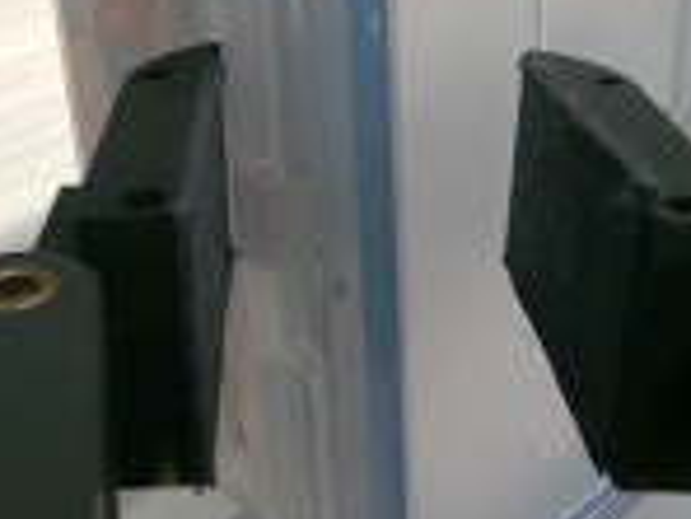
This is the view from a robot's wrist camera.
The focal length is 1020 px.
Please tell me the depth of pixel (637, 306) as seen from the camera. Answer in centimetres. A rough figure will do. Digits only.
8
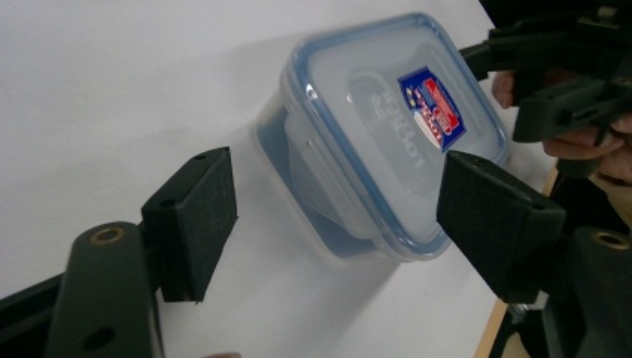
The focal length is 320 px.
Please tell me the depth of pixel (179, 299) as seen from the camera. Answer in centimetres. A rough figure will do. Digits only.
8
